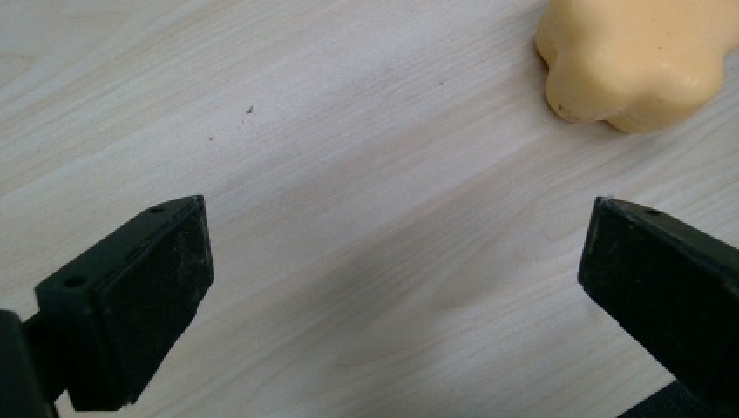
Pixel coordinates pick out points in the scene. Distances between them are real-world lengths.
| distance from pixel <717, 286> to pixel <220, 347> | 14.1 centimetres |
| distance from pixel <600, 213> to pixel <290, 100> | 11.7 centimetres |
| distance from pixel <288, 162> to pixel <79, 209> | 8.2 centimetres |
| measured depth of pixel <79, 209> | 14.4 centimetres |
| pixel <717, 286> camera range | 6.0 centimetres |
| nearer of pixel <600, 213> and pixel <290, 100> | pixel <600, 213> |
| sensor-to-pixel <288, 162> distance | 14.9 centimetres |
